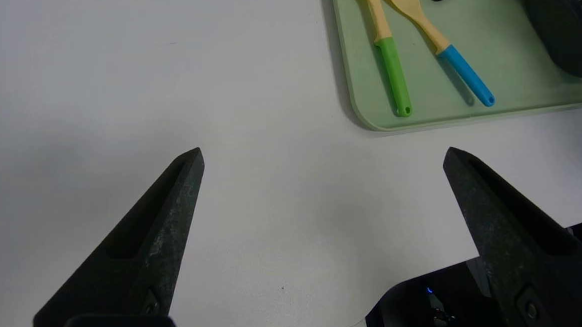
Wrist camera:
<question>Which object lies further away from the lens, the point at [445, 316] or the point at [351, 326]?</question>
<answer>the point at [445, 316]</answer>
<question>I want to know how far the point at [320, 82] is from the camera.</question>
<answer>29.7 centimeters</answer>
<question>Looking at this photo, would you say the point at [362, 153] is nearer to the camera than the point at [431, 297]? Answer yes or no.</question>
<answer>yes</answer>
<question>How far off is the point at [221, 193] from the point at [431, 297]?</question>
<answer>35.1 centimeters</answer>
